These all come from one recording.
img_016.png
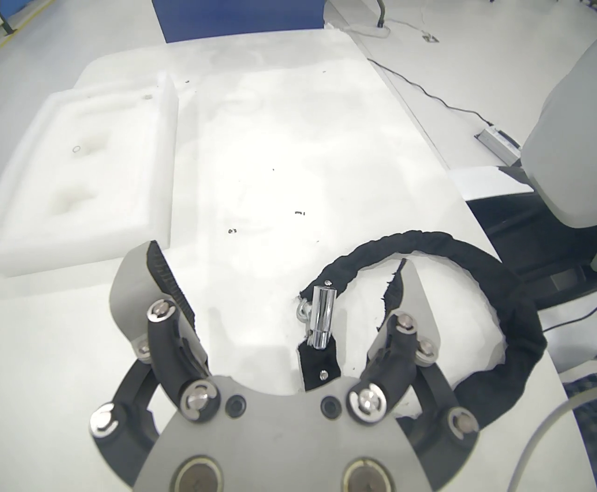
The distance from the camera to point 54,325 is 0.200 meters.
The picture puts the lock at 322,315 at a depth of 0.177 meters.
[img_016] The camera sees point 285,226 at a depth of 0.253 meters.
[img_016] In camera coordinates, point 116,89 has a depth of 0.328 meters.
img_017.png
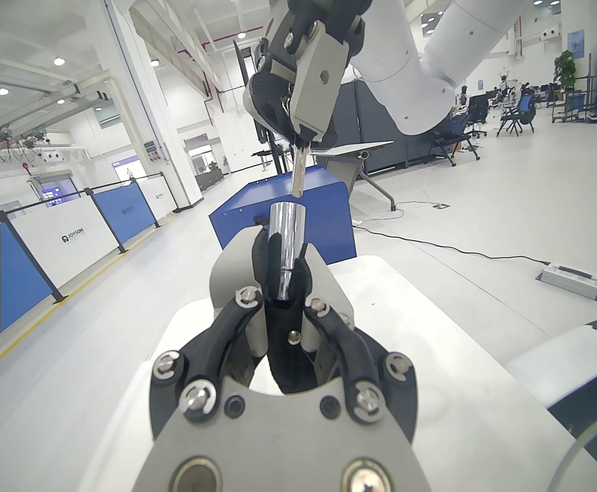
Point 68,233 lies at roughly 2.959 meters from the camera.
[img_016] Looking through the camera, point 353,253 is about 0.225 meters away.
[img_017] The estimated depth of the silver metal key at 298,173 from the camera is 0.130 meters.
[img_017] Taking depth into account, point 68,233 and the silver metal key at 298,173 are 4.165 meters apart.
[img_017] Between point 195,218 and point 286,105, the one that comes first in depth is point 286,105.
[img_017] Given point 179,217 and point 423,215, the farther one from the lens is point 179,217.
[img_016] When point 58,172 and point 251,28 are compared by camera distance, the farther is point 251,28.
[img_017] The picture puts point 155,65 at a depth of 5.128 meters.
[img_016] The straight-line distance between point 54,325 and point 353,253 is 0.303 meters.
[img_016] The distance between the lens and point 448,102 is 1.382 meters.
